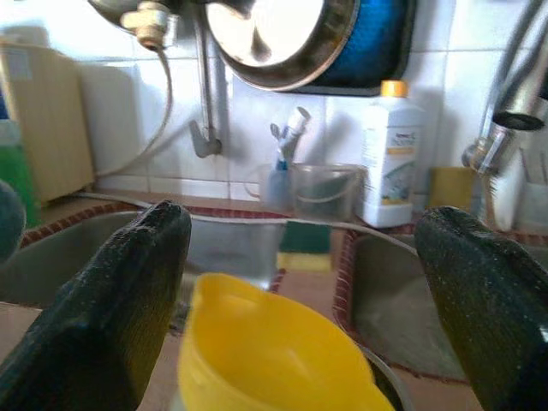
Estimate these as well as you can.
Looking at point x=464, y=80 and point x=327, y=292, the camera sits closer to point x=327, y=292.
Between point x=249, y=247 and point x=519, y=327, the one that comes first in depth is point x=519, y=327.
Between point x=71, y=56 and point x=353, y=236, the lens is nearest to point x=353, y=236.
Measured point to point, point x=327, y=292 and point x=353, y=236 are 18.4 cm apart.
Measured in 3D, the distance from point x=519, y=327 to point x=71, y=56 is 88.4 cm.
